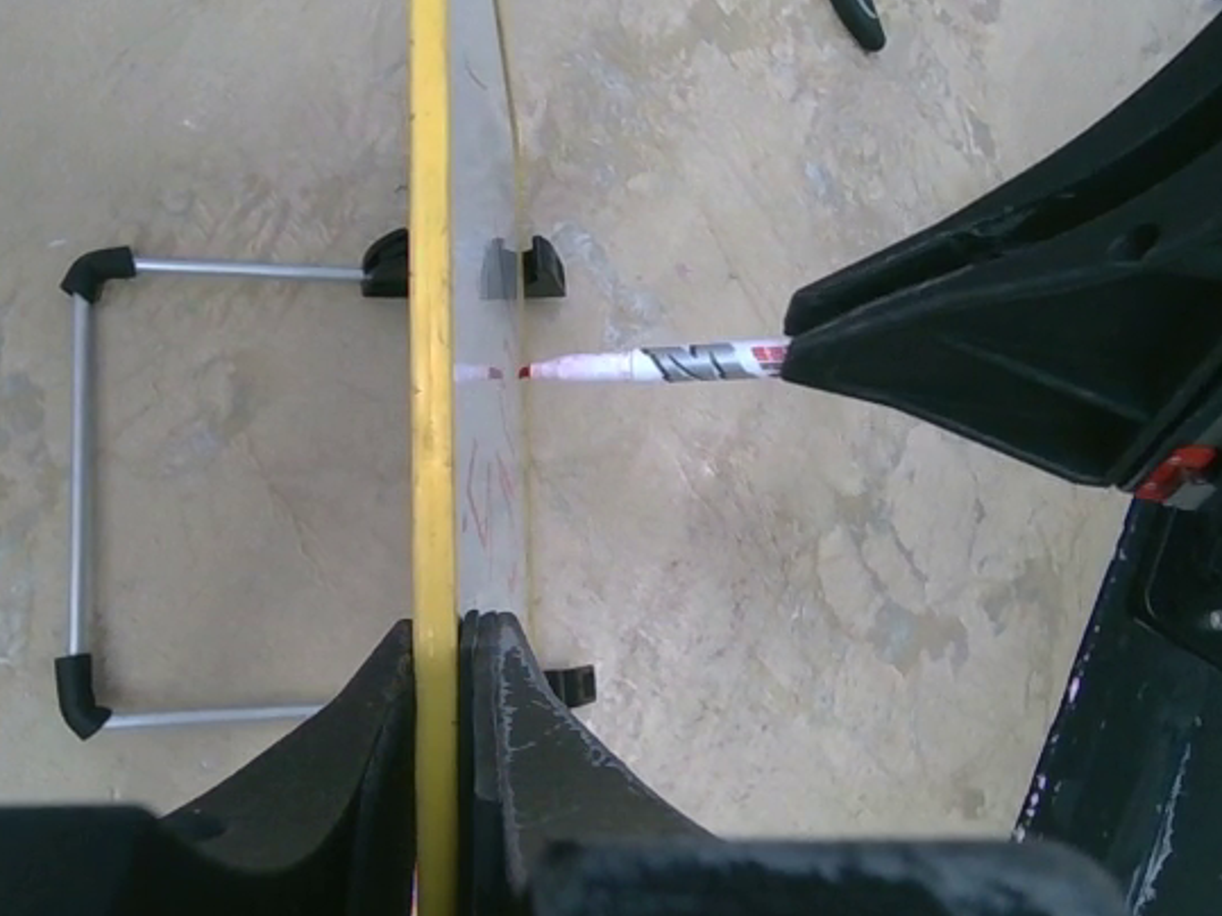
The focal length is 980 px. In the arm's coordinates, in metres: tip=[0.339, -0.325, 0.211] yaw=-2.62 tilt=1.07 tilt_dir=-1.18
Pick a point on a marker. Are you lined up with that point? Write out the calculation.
Marker: pixel (706, 361)
Going straight down, the gripper lands at: (349, 658)
Offset right in the picture ≈ 0.079 m
Offset up in the picture ≈ 0.073 m
Picture right, in the arm's axes = (cos(yaw), sin(yaw)) = (cos(-2.62), sin(-2.62)) = (-0.867, -0.498)
Picture up, in the arm's axes = (-sin(yaw), cos(yaw)) = (0.498, -0.867)
Move = offset right × picture right + offset up × picture up = 0.079 × (-0.867, -0.498) + 0.073 × (0.498, -0.867) = (-0.032, -0.103) m
Target = tip + move = (0.339, -0.325) + (-0.032, -0.103) = (0.307, -0.428) m
Distance to move = √((-0.032)² + (-0.103)²) = 0.108 m
Lined up (within 0.02 m)? 0.108 ≥ 0.02, so no
